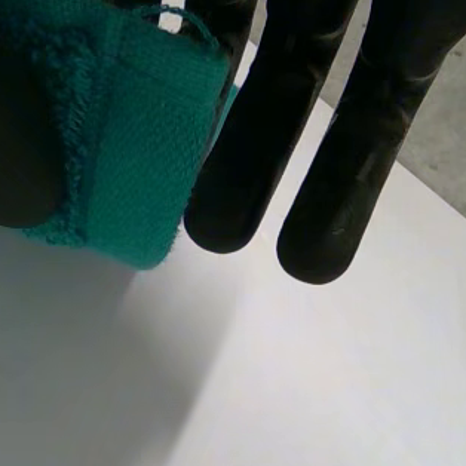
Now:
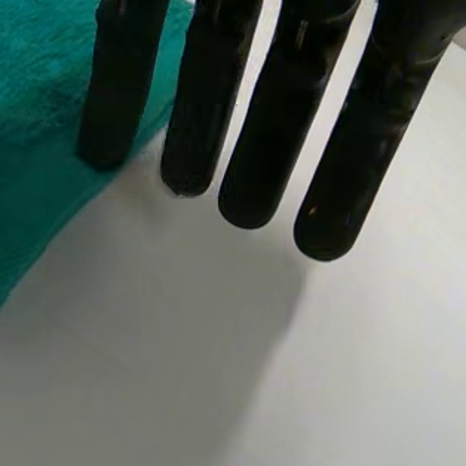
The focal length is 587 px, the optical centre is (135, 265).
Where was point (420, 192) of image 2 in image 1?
[385, 344]
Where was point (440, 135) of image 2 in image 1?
[402, 283]
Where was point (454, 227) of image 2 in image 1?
[411, 379]
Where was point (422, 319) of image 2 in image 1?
out of view
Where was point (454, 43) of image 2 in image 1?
[417, 178]
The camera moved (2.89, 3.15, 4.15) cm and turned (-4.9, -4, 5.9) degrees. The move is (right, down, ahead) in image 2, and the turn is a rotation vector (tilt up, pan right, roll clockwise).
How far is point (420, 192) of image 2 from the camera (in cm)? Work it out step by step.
Match in image 1: (385, 344)
Lens distortion: small
Without the rotation = (385, 344) rotated by (4.9, 4, -5.9) degrees = (438, 266)
Parallax in y = 266 - 192 = 74 px
Pixels from centre = 266 - 265 = 1 px
Depth = (focal length × move down - pixels from centre × move ahead) / parallax = (587 × 3.15 - 1 × 4.15) / 74 = (1849.05 - 4.15) / 74 = 1844.9 / 74 = 24.9 cm
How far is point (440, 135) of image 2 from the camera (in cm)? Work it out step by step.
Match in image 1: (402, 283)
Lens distortion: small
Without the rotation = (402, 283) rotated by (4.9, 4, -5.9) degrees = (452, 202)
Parallax in y = 202 - 135 = 67 px
Pixels from centre = 202 - 265 = -63 px
Depth = (focal length × move down - pixels from centre × move ahead) / parallax = (587 × 3.15 - (-63) × 4.15) / 67 = (1849.05 - (-261.45)) / 67 = 2110.5 / 67 = 31.5 cm
